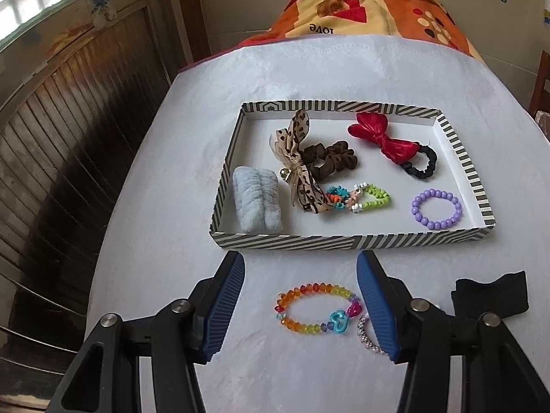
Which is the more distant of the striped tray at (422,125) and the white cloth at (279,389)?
My answer is the striped tray.

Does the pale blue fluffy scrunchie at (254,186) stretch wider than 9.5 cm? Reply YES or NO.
NO

